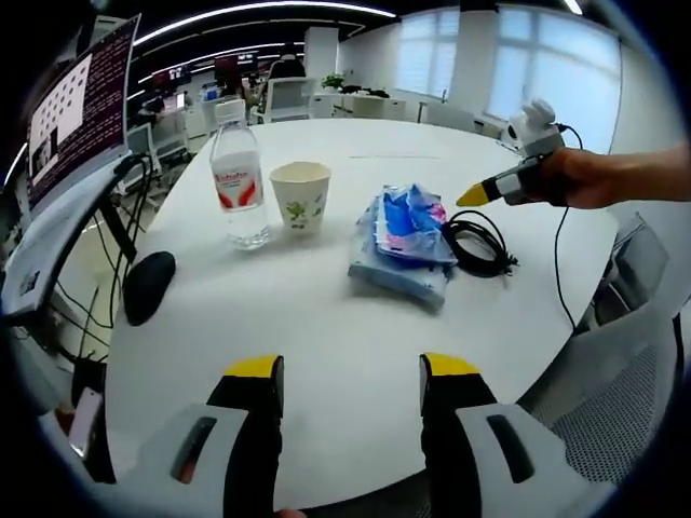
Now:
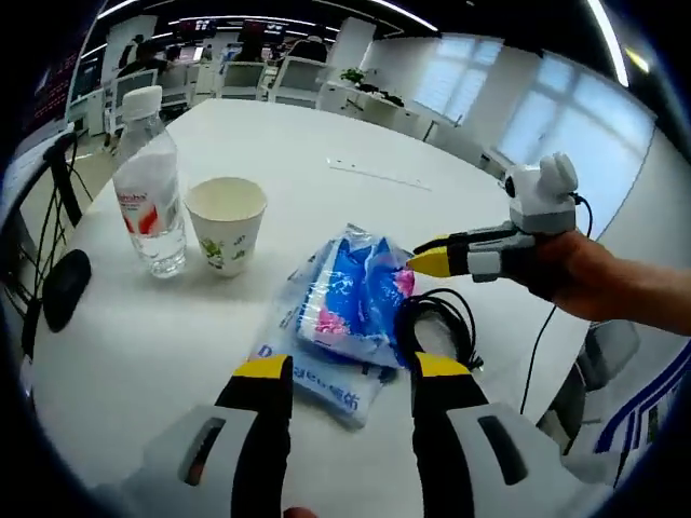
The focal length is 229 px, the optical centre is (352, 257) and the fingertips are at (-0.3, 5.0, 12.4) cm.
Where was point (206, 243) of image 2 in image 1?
[292, 206]
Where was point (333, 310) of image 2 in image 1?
[395, 234]
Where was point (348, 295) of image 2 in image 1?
[402, 224]
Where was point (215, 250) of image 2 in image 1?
[300, 211]
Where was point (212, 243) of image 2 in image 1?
[297, 204]
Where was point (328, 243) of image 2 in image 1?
[375, 199]
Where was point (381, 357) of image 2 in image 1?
[441, 254]
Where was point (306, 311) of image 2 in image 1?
[377, 238]
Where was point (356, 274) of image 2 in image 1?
[403, 212]
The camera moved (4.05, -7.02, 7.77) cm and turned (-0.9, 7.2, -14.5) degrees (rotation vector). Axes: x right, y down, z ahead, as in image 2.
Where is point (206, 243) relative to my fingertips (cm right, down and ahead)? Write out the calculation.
In image 1: (292, 206)
Lens distortion: too large to triangulate
Depth by eye ≈ 16.4 cm
Right of the camera ≈ -12.3 cm
Down from the camera ≈ -1.2 cm
Offset = (right, down, depth) − fingertips = (-12.3, -1.2, 16.4) − (-0.3, 5.0, 12.4) = (-12.0, -6.2, 4.0) cm
Would closing now pinch that exact spot? no
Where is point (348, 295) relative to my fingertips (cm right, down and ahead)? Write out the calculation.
In image 1: (402, 224)
Lens distortion: small
With the camera's turn undone = (402, 224) rotated by (0.9, -7.2, 14.5) degrees = (380, 231)
Parallax in y = 231 − 295 = -64 px
Pixels from centre = 231 − 257 = -26 px
Depth = (focal length × move down − pixels from centre × move ahead) / parallax = (229 × (-7.02) − (-26) × 7.77) / (-64) = (-1607.58 − (-202.02)) / (-64) = -1405.56 / (-64) = 22.0 cm
Right of the camera = (x − centre x) × depth / focal length = (348 − 352) × 22.0 / 229 = -0.4 cm
Down from the camera = (y − centre y) × depth / focal length = (295 − 257) × 22.0 / 229 = 3.7 cm
Offset = (right, down, depth) − fingertips = (-0.4, 3.7, 22.0) − (-0.3, 5.0, 12.4) = (-0.1, -1.3, 9.6) cm
Would closing now pinch that exact spot? no
